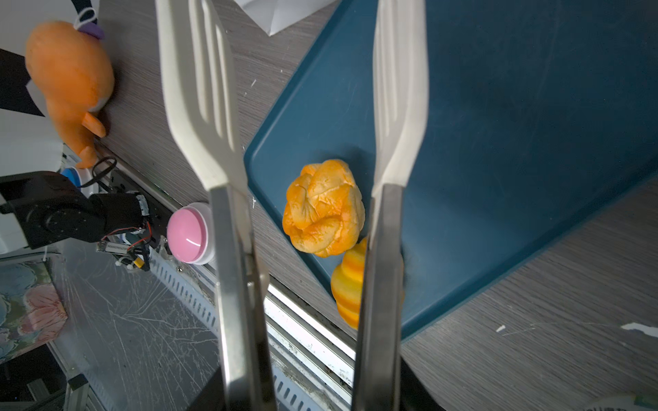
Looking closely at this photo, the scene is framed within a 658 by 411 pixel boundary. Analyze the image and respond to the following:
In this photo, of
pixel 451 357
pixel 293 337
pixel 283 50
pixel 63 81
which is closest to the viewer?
pixel 451 357

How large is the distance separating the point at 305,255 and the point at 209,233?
142 millimetres

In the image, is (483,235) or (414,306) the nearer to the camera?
(483,235)

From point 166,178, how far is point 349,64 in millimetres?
327

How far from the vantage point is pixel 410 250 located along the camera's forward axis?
22.3 centimetres

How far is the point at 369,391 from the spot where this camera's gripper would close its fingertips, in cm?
4.6

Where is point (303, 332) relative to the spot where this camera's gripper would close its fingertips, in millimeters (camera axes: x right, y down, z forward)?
(-12, 93, 192)

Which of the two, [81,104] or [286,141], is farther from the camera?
[81,104]

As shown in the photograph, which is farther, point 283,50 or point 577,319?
point 283,50

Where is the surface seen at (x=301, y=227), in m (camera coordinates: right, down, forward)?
(-0.012, 0.018, 0.220)

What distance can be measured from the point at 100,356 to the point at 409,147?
2.424 feet

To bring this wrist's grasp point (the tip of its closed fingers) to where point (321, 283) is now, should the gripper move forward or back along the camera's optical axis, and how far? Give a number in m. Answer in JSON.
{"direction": "forward", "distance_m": 0.164}

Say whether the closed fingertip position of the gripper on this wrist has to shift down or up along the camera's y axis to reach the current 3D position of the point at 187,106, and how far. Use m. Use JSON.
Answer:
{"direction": "up", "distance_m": 0.076}

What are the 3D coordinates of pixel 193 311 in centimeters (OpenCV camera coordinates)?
(-19.1, 15.3, 36.5)

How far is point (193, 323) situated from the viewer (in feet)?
1.204

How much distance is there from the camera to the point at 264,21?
251mm

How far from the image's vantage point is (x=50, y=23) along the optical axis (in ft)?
1.137

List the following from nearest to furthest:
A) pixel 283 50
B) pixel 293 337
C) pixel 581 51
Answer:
pixel 581 51 → pixel 283 50 → pixel 293 337

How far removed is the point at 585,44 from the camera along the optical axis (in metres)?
0.163

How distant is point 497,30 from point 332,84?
0.139 m

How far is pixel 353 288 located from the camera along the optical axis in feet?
0.663

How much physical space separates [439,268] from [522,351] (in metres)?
0.089

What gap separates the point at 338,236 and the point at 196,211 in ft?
0.710

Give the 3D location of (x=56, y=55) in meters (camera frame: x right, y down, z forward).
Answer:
(-0.376, -0.210, 0.336)

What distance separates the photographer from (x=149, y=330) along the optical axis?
419 mm

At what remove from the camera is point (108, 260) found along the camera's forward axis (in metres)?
0.465

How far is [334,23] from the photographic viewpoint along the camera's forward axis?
0.235m
